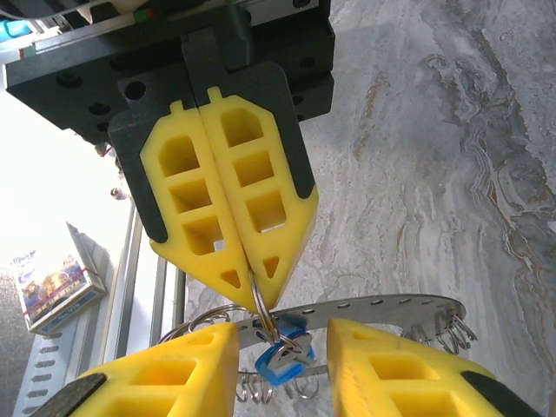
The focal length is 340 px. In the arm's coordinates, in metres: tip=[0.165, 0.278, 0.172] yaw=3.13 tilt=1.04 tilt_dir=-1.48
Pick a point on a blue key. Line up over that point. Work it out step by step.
Blue key: pixel (287, 363)
Spot straight below the gripper: (294, 353)
Gap right in the image ≈ -0.004 m
Gap up in the image ≈ -0.002 m
Image right, in the arm's axes = (cos(yaw), sin(yaw)) = (cos(3.13), sin(3.13)) = (-1.000, 0.012)
Image up, in the arm's axes = (-sin(yaw), cos(yaw)) = (-0.012, -1.000)
Move = gap right × image right + gap up × image up = -0.004 × (-1.000, 0.012) + (-0.002) × (-0.012, -1.000) = (0.004, 0.002) m
New position = tip + move = (0.165, 0.278) + (0.004, 0.002) = (0.169, 0.280) m
Distance to move = √(0.004² + 0.002²) = 0.004 m
Lined up already (within 0.02 m)? 0.004 < 0.02, so yes
